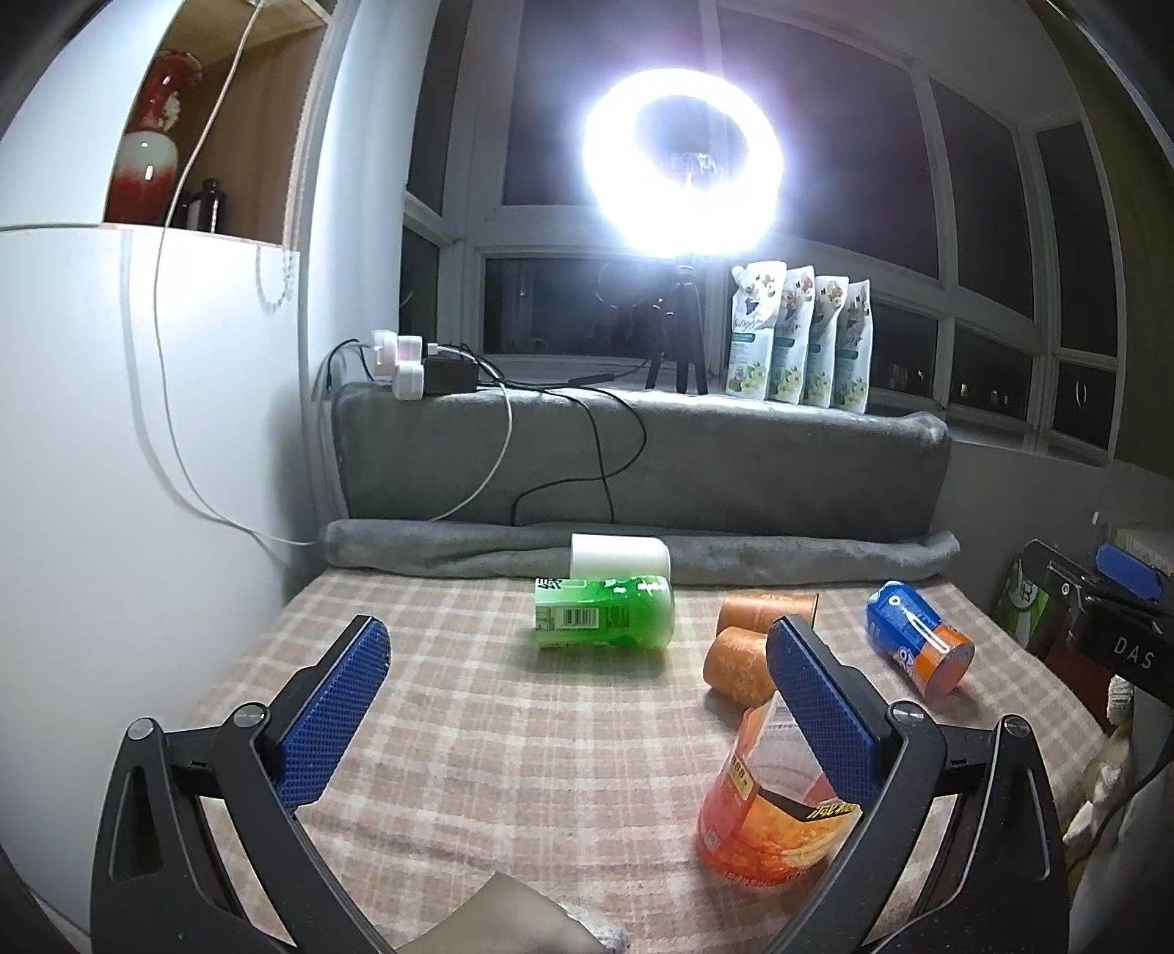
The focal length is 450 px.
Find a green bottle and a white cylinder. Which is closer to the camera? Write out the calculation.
Green bottle: pixel (629, 614), depth ≈ 36.3 cm
White cylinder: pixel (596, 558), depth ≈ 42.4 cm
Comparison: 36.3 < 42.4
Answer: green bottle
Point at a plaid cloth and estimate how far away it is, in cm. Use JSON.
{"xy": [560, 770], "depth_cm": 25.8}
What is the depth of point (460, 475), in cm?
51.7
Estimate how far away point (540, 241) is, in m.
1.10
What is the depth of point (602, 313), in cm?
122.0
